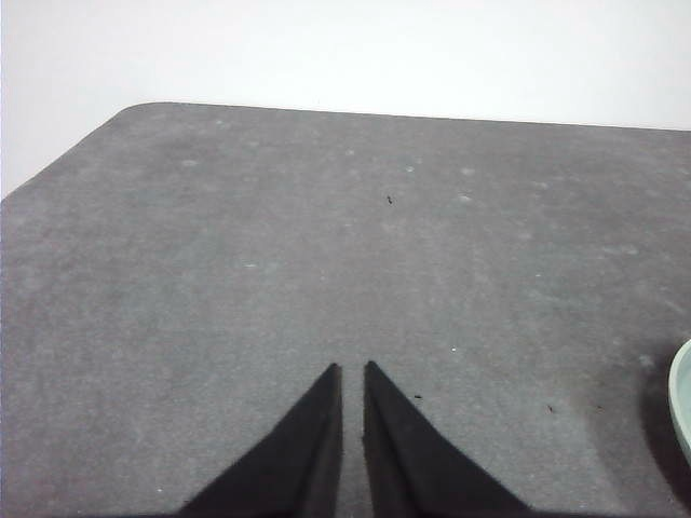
Let me know the depth of the spot at pixel column 370, row 17.
A: 311 mm
B: 2806 mm
C: 1347 mm
D: 647 mm
D
distance camera the spot at pixel column 27, row 49
A: 224 mm
B: 383 mm
C: 656 mm
C
What depth would a depth sensor at the camera report for the spot at pixel column 339, row 230?
A: 134 mm
B: 761 mm
C: 239 mm
D: 426 mm
D
Estimate the camera's range to the spot at pixel column 65, row 324.
A: 597 mm
B: 308 mm
C: 159 mm
B
Give the 3D distance separating the spot at pixel column 123, row 464 and the spot at pixel column 370, row 17.
A: 601 mm
B: 360 mm
A
Compared with the spot at pixel column 461, row 180, is the spot at pixel column 123, row 464 farther from the camera?
A: No
B: Yes
A
Is it more than 440 mm from the camera to the spot at pixel column 61, row 437?
A: Yes
B: No
B
Report the point-to-point distance between the spot at pixel column 61, row 437 and the spot at pixel column 27, row 49.
A: 140 mm
B: 66 mm
C: 297 mm
D: 629 mm
D
